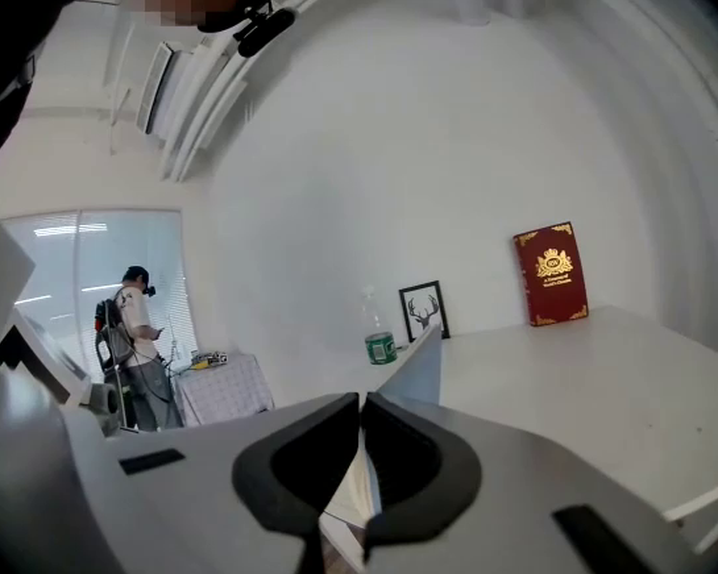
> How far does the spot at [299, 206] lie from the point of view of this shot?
Around 97.0 cm.
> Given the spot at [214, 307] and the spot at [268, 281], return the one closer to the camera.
The spot at [268, 281].
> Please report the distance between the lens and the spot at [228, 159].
Around 147.9 cm.
